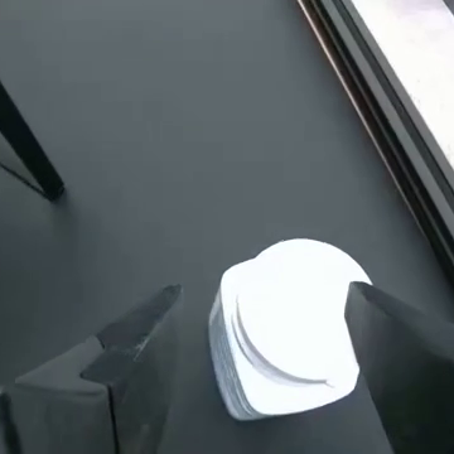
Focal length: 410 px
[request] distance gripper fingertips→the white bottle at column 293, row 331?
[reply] 1.1 cm
